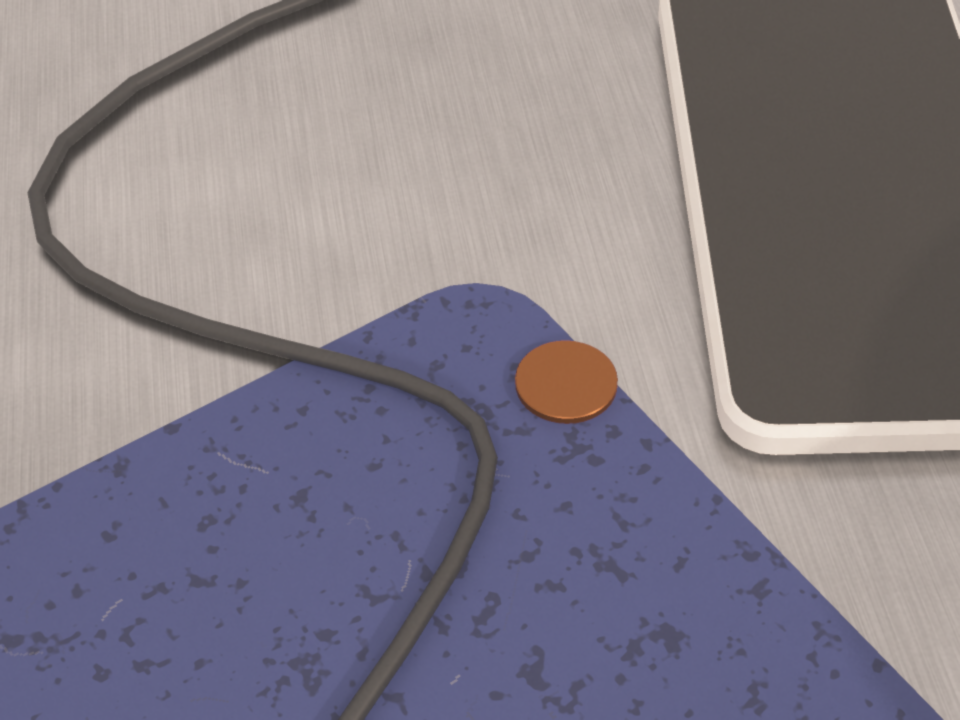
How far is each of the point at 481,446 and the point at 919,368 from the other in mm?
85

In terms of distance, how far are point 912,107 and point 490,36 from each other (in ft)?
0.330

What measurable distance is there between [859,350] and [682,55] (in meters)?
0.094

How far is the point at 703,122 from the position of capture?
360 mm

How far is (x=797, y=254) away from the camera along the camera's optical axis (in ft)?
1.094

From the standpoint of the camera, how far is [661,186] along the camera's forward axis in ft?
1.179

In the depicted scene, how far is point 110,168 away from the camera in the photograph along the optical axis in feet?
1.201

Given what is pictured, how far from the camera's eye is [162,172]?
1.197 ft

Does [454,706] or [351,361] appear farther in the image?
[351,361]

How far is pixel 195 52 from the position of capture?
1.272 feet

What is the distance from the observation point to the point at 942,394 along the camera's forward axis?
30.9cm

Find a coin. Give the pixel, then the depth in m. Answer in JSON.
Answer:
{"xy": [566, 382], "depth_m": 0.320}

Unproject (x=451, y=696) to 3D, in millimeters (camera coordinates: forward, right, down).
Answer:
(277, -5, 57)

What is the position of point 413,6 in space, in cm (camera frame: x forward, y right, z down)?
(40.3, -1.6, -8.7)

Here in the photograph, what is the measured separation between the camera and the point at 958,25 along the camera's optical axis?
383mm

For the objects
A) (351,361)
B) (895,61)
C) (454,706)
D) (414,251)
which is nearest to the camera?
(454,706)

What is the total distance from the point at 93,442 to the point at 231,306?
1.66 inches

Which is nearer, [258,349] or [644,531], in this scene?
[644,531]
